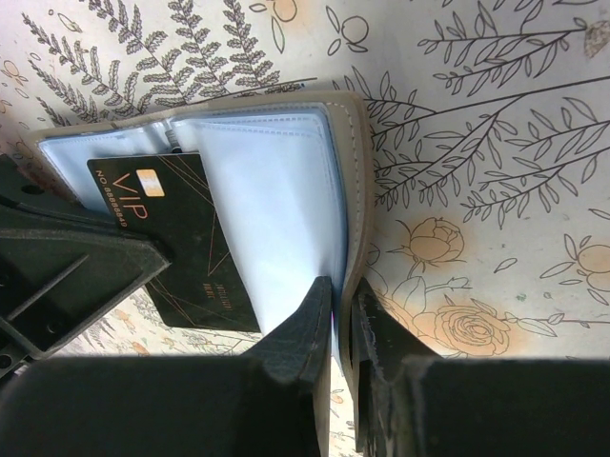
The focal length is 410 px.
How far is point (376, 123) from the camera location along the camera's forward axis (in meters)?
0.11

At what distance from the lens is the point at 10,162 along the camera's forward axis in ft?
0.74

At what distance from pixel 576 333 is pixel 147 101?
16.3cm

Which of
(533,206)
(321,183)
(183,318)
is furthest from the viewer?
(183,318)

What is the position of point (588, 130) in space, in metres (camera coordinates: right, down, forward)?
(0.062, -0.022, 0.084)

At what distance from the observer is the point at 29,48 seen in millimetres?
170

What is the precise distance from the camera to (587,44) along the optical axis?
0.249 ft

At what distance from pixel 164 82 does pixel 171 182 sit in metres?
0.03

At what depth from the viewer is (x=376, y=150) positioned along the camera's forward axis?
116mm

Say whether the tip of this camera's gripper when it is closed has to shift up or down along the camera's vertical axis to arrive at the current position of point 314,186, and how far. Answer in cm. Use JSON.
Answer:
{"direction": "up", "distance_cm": 3.3}

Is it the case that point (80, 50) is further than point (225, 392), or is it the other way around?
point (80, 50)

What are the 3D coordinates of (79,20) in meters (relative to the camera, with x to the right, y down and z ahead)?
(-0.075, -0.070, 0.146)

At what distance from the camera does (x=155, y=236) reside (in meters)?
0.17

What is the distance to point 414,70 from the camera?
9.7 cm

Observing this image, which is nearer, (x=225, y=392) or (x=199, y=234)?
(x=225, y=392)

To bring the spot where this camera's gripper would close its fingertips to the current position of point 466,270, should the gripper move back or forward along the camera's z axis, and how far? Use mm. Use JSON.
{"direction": "back", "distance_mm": 23}

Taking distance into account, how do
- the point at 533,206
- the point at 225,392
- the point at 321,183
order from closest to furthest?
the point at 225,392
the point at 533,206
the point at 321,183

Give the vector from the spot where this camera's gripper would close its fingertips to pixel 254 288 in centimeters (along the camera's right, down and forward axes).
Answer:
(-3.4, 0.4, 2.1)

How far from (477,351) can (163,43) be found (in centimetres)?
14.8

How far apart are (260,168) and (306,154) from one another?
0.02m

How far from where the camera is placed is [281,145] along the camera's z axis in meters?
0.13

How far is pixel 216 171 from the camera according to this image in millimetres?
145

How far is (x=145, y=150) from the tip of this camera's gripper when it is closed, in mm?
87

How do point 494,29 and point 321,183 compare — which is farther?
point 321,183

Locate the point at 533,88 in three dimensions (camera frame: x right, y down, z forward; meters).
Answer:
(0.050, -0.031, 0.085)

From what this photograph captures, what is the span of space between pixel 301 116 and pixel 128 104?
0.256 ft
